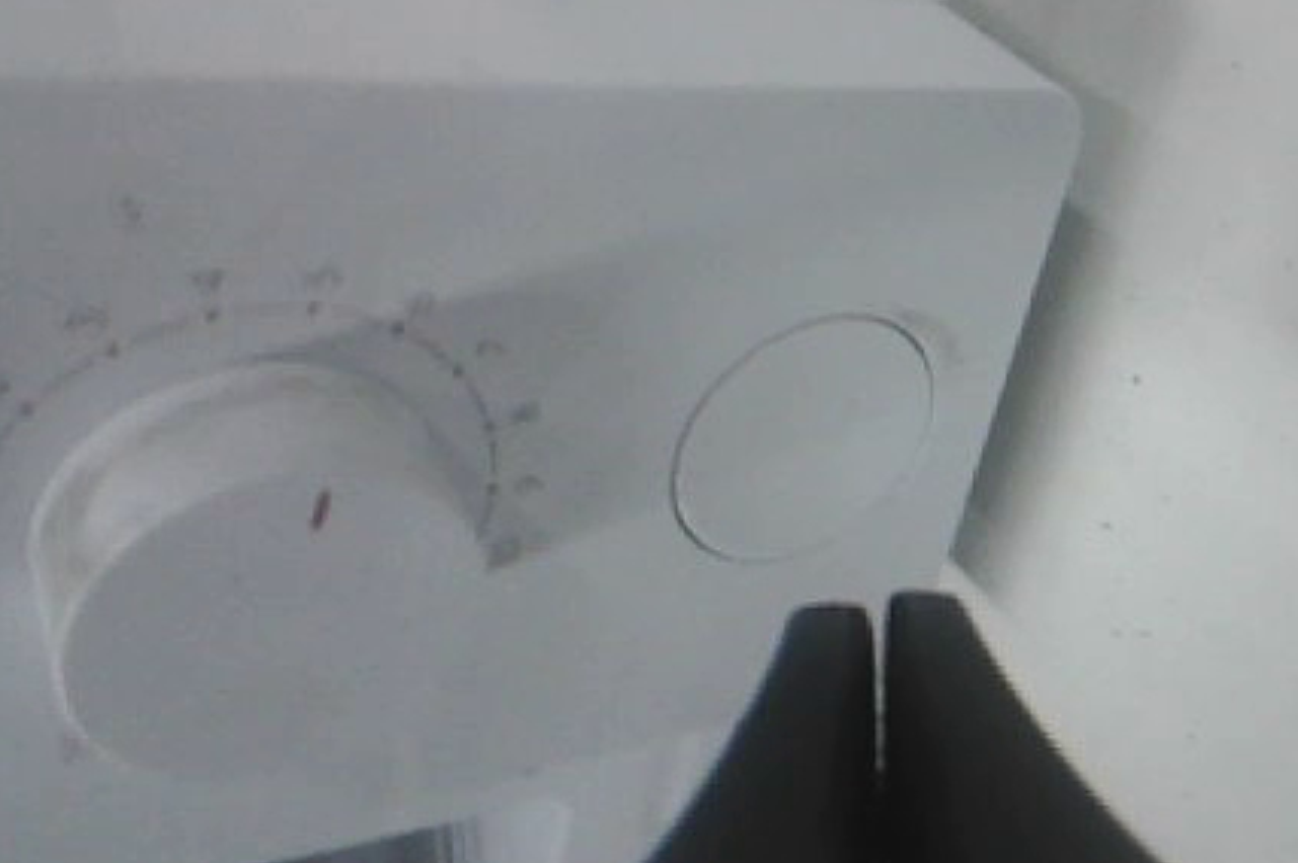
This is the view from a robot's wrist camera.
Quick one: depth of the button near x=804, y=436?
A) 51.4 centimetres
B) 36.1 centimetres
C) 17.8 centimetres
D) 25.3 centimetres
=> C) 17.8 centimetres
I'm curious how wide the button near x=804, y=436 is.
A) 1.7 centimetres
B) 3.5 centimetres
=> B) 3.5 centimetres
